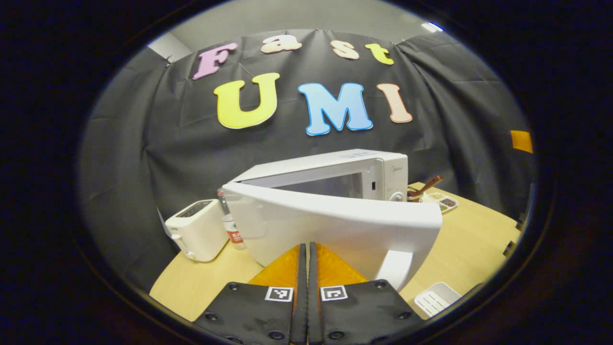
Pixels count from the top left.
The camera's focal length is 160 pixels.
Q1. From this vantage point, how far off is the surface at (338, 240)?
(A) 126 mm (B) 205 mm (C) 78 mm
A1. (A)

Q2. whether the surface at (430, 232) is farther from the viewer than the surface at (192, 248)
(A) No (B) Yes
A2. (A)

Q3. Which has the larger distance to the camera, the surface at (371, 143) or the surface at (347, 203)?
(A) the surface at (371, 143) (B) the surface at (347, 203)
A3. (A)

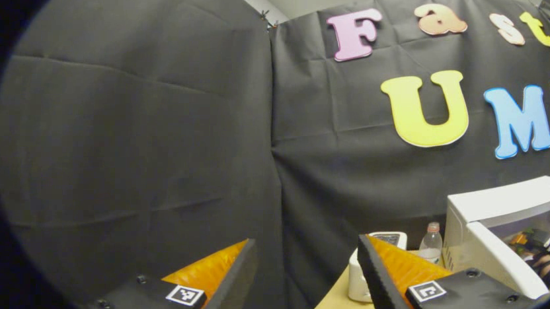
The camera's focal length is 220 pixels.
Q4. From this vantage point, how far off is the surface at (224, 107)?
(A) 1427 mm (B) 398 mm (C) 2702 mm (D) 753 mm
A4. (D)

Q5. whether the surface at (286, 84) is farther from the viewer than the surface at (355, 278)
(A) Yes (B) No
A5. (A)

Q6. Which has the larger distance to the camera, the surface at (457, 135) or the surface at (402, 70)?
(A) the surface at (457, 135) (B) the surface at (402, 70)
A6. (B)

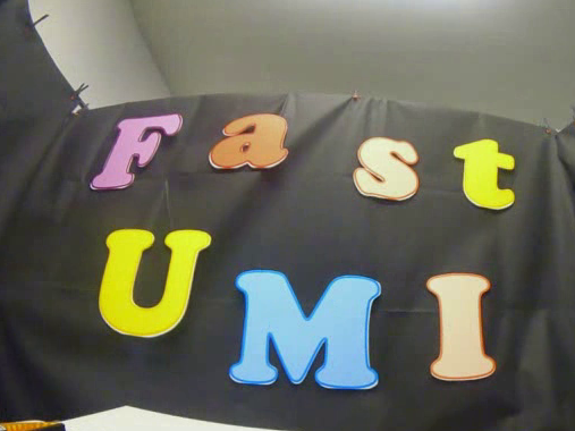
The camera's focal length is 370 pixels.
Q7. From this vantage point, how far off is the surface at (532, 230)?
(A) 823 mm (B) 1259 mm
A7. (A)

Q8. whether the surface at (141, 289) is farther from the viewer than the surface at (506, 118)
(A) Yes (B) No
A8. (B)

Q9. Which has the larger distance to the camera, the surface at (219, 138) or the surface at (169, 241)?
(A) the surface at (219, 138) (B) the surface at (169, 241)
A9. (A)

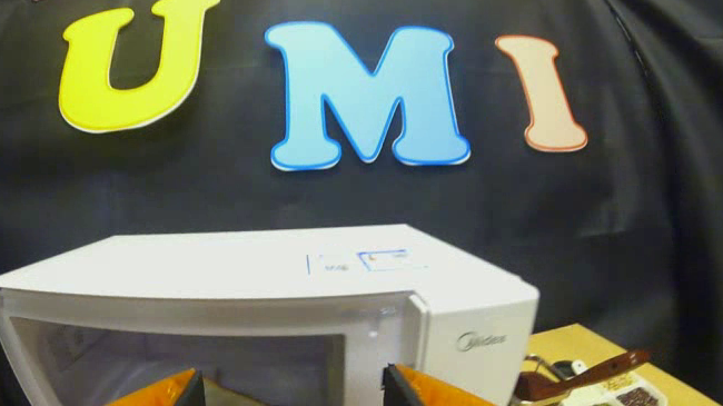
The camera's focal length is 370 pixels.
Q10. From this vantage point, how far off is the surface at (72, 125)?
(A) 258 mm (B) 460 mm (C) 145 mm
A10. (B)

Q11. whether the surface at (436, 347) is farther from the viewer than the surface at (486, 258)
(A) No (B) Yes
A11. (A)

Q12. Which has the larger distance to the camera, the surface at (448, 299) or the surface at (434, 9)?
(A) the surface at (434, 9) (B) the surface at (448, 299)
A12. (A)

